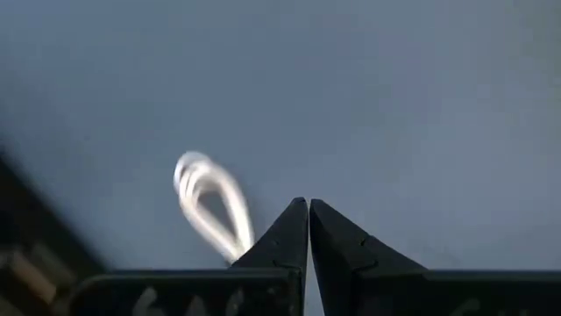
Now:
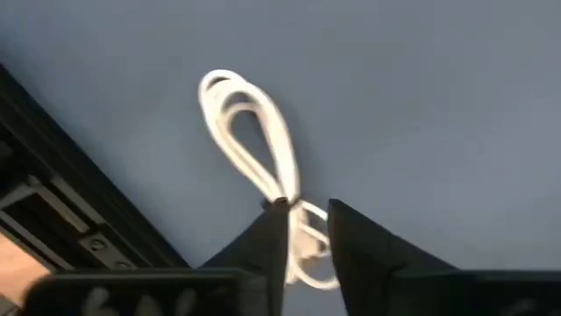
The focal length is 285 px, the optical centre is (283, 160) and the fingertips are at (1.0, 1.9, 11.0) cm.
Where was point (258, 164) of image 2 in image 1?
[220, 229]
